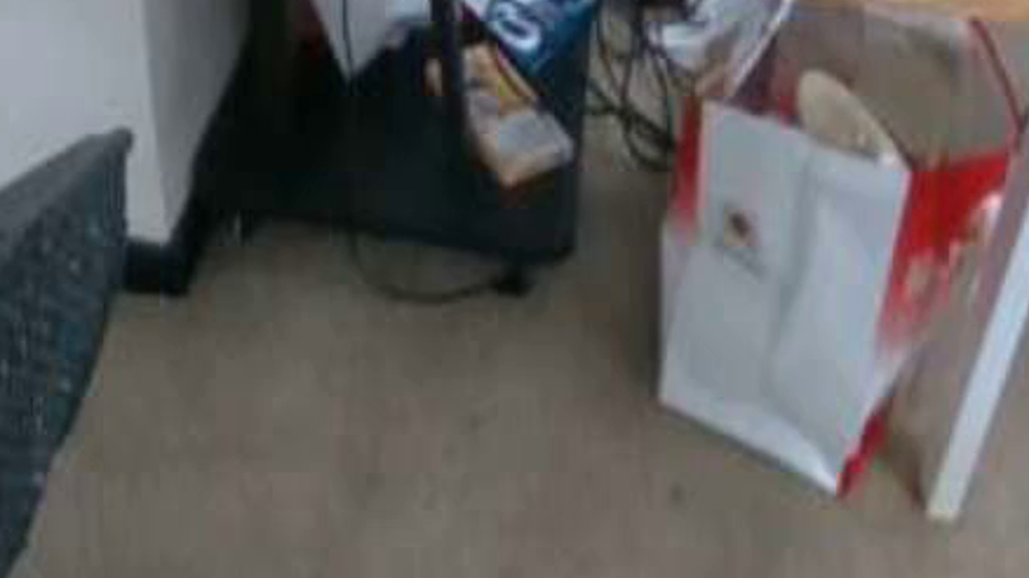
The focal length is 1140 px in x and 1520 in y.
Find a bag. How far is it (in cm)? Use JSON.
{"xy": [839, 182], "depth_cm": 104.0}
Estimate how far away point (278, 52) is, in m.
1.32
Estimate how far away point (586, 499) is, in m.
1.16
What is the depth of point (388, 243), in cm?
135.2
